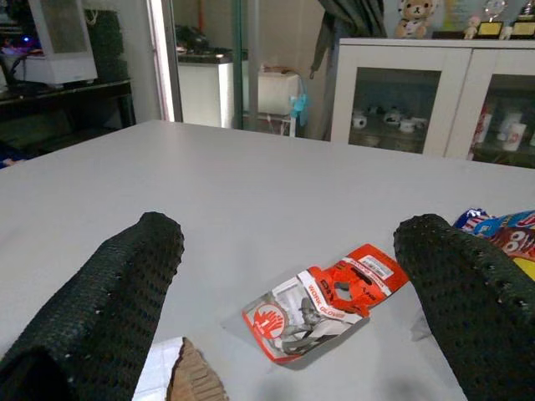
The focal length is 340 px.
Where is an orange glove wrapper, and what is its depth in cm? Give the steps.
Position in the image: (322, 302)
Edge pixels: (307, 268), (345, 333)
Size in pixels = sqrt((345 - 307)^2 + (333 - 268)^2) = 75 px
Physical size: about 5.9 cm
Depth = focal length * physical size / size in pixels = 340 * 5.9 / 75 = 26.7 cm
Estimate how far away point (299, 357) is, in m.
0.21
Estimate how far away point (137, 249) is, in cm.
7.5
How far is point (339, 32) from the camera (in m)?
1.34
